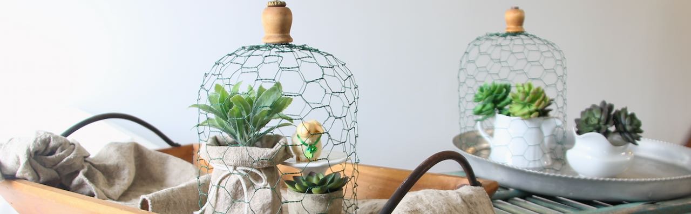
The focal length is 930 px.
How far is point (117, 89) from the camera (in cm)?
186.8
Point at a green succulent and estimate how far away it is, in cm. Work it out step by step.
Pixel: (245, 111)
Endpoints: (190, 107), (289, 104)
Size in pixels = √((289 - 190)² + (107 - 104)²) = 99 px
Physical size ≈ 12.6 cm
Depth = focal length × physical size / size in pixels = 930 × 12.6 / 99 = 118.4 cm
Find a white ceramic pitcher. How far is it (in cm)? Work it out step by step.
Pixel: (522, 140)
Endpoints: (480, 134), (556, 142)
Size in pixels = √((556 - 480)² + (142 - 134)²) = 76 px
Physical size ≈ 12.7 cm
Depth = focal length × physical size / size in pixels = 930 × 12.7 / 76 = 155.4 cm
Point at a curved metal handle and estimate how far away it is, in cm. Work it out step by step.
Pixel: (120, 117)
Endpoints: (63, 132), (179, 145)
Size in pixels = √((179 - 63)² + (145 - 132)²) = 117 px
Physical size ≈ 19.1 cm
Depth = focal length × physical size / size in pixels = 930 × 19.1 / 117 = 151.8 cm
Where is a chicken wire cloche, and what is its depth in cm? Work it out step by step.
Pixel: (515, 95)
Endpoints: (506, 11), (533, 167)
Size in pixels = √((533 - 506)² + (167 - 11)²) = 158 px
Physical size ≈ 27.7 cm
Depth = focal length × physical size / size in pixels = 930 × 27.7 / 158 = 163.0 cm
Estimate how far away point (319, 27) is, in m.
2.044
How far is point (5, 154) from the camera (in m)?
1.350
